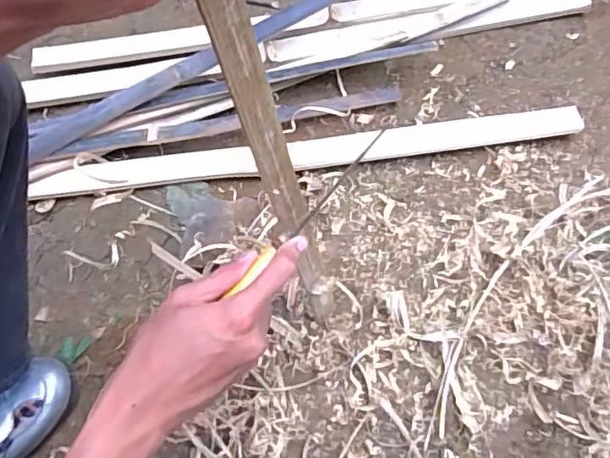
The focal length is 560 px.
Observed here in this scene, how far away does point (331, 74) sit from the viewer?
30.31 inches

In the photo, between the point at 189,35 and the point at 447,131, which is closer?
the point at 447,131

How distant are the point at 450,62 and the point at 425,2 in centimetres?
10.9

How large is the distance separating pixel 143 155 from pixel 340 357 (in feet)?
1.164

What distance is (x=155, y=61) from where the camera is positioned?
0.784 metres

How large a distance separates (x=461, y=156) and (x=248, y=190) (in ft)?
0.900

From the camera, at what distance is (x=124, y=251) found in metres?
0.688

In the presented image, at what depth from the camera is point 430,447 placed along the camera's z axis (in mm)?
552

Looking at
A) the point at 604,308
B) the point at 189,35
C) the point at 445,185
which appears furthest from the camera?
the point at 189,35

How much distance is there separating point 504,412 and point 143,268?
42.4cm

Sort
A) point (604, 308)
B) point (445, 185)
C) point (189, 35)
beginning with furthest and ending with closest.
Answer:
point (189, 35)
point (445, 185)
point (604, 308)

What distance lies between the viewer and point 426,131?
70.2 centimetres

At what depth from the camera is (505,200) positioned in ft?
2.179

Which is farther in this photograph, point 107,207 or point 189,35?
point 189,35

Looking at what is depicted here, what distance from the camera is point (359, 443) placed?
56.8 cm

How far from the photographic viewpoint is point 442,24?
2.582 feet

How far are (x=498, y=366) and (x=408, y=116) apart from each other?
33.7cm

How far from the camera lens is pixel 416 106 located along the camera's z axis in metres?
0.745

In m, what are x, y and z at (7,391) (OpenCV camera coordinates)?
(-0.286, 0.153, 0.589)

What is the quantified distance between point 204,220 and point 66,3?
1.365 ft

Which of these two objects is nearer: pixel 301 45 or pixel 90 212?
pixel 90 212

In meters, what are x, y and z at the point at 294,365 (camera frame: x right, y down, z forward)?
(-0.009, 0.139, 0.611)

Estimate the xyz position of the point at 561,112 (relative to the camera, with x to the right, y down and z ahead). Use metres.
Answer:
(0.328, -0.150, 0.685)
